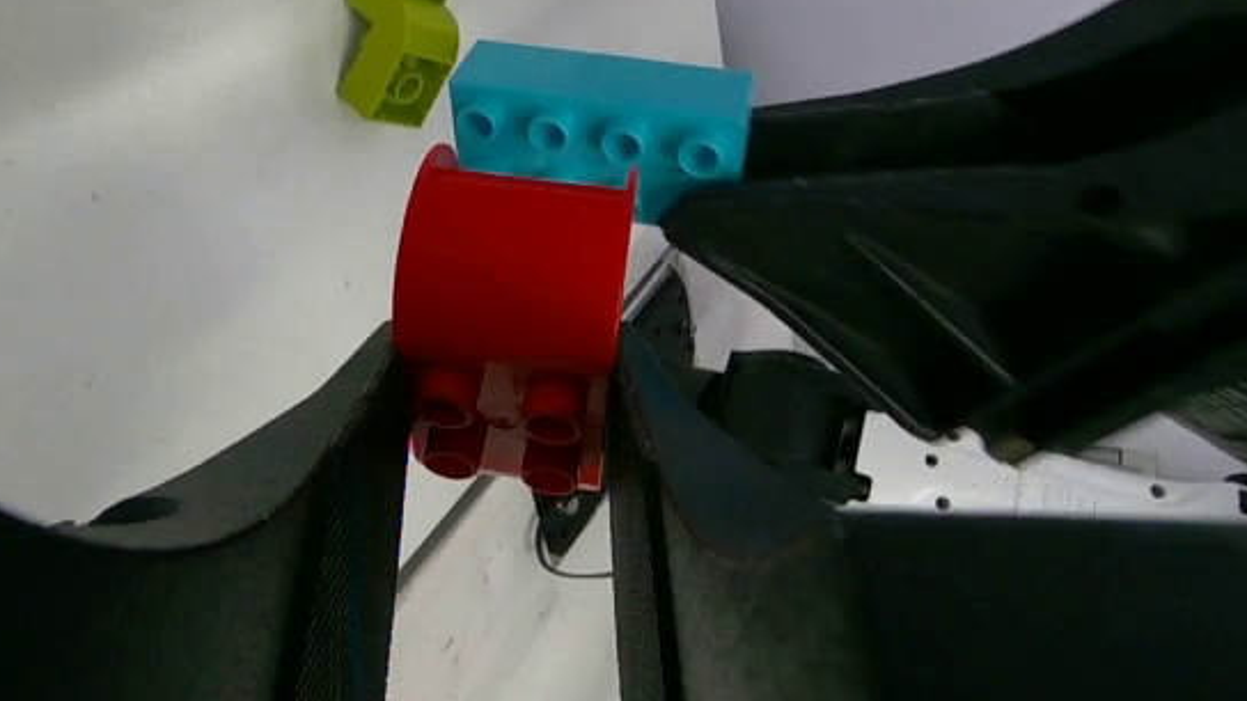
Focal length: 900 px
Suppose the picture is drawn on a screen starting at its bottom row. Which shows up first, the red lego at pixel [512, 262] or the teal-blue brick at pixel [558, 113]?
The red lego
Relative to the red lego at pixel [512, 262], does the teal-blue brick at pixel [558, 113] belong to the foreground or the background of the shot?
The background
